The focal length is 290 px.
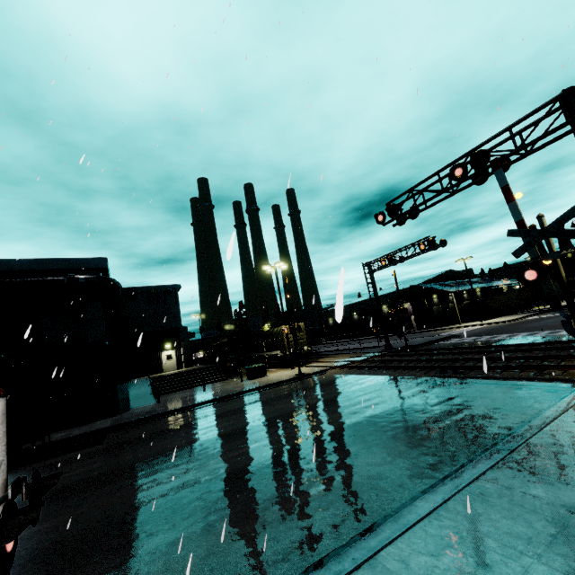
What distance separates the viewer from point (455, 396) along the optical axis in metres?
10.5

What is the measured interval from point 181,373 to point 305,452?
77.0 feet

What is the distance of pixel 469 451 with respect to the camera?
6391mm

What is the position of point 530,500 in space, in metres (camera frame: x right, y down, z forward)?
(3.50, 3.08, 4.14)

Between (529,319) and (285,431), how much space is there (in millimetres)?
40274

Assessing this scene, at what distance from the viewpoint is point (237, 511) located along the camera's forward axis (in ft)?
18.7

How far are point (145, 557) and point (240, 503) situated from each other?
1814 millimetres

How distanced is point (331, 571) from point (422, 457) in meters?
3.91

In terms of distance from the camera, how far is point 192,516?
19.1 ft

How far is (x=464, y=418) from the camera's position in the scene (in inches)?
328

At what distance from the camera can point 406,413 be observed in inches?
378

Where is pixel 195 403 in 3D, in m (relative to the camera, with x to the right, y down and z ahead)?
(-5.57, 7.04, 17.39)

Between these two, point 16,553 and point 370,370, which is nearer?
point 16,553

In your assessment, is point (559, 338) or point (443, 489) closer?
point (443, 489)

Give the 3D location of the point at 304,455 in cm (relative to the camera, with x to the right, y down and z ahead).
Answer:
(45, 454, 775)

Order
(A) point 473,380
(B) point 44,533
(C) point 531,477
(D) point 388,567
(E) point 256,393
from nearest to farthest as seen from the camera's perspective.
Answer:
(D) point 388,567 → (C) point 531,477 → (B) point 44,533 → (A) point 473,380 → (E) point 256,393

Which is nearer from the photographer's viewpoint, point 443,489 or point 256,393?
point 443,489

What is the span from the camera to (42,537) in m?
6.05

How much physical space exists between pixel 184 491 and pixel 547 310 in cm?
5508

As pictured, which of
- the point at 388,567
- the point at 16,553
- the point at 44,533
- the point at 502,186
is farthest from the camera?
the point at 502,186

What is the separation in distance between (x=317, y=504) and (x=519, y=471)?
140 inches

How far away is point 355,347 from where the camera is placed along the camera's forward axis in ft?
128

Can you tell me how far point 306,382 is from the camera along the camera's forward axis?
19.5m
